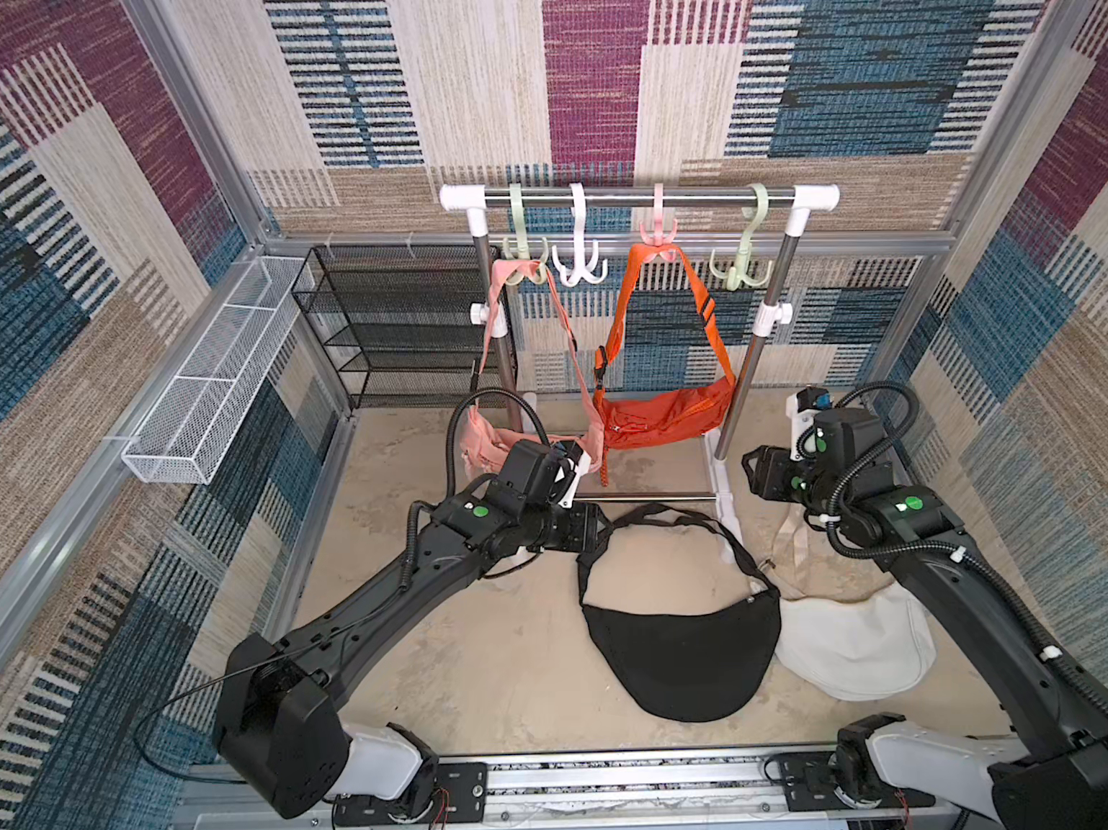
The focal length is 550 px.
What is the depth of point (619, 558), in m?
0.975
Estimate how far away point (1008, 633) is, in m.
0.443
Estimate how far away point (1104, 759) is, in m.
0.378
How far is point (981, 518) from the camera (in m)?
0.925
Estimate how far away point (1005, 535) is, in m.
0.872
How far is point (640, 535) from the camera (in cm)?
99.8
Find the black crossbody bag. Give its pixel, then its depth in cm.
(691, 666), 82.9 cm
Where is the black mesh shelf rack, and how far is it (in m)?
(410, 310), 1.092 m
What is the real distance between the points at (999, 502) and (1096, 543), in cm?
17.6
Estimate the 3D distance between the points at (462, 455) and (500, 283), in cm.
30.5
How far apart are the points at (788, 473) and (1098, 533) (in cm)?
42.1
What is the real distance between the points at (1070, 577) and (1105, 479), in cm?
15.2
